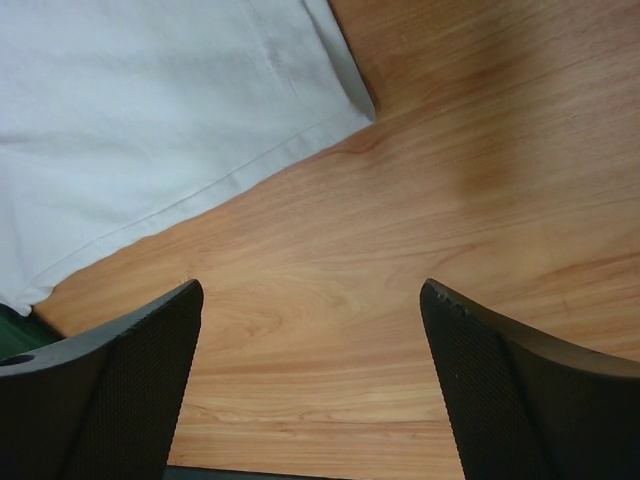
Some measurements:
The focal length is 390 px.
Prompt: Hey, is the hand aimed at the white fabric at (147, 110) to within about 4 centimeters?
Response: nope

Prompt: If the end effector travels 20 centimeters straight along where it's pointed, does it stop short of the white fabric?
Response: nope

